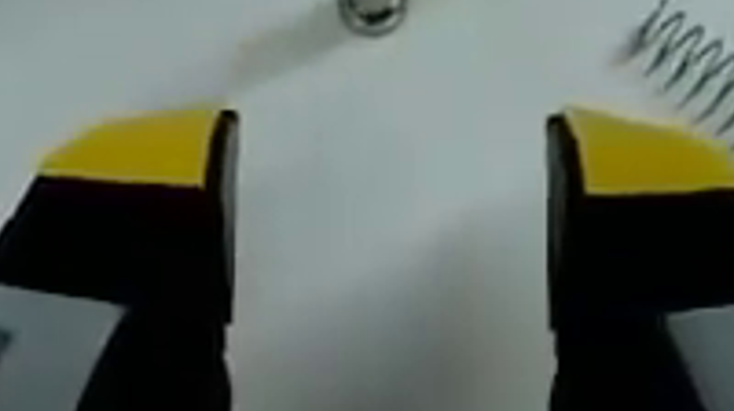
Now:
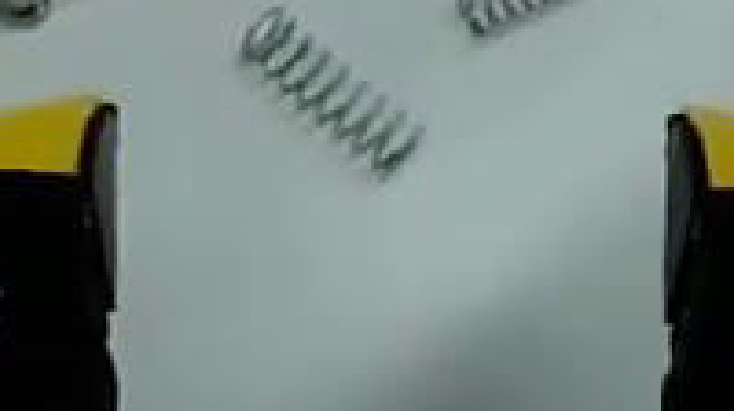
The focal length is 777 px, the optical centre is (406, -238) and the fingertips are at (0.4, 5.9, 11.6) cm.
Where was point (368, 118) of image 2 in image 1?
out of view
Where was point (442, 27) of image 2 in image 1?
out of view
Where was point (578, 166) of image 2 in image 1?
out of view
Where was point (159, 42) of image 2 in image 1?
[531, 41]
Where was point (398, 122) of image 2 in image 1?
out of view
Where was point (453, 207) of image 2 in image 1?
out of view
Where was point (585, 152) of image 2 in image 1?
out of view
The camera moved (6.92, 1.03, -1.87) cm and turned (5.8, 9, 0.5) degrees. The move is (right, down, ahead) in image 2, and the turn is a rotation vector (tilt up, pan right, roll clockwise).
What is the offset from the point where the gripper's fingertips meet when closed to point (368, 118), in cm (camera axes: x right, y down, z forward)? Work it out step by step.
Match in image 1: out of view, so can't triangulate
Depth: about 18.6 cm
Right of the camera: about -1.0 cm
Down from the camera: about 9.2 cm
Offset = (right, down, depth) - fingertips = (-1.0, 9.2, 18.6) - (0.4, 5.9, 11.6) = (-1.4, 3.3, 7.0) cm
Is that point where the fingertips would close? no
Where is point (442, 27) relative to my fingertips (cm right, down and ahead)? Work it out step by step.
Match in image 1: out of view, so can't triangulate
Depth: about 21.2 cm
Right of the camera: about 1.0 cm
Down from the camera: about 7.6 cm
Offset = (right, down, depth) - fingertips = (1.0, 7.6, 21.2) - (0.4, 5.9, 11.6) = (0.6, 1.7, 9.6) cm
Is that point where the fingertips would close? no
